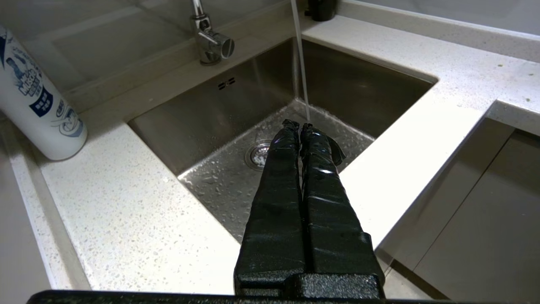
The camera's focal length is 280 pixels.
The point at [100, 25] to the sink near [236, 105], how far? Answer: roughly 33.8 cm
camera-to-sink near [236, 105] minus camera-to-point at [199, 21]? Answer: roughly 13.3 cm
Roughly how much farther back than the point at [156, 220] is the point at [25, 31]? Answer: roughly 10.5 cm
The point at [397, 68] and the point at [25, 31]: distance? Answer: roughly 71.2 cm
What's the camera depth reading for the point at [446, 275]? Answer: roughly 87.1 cm
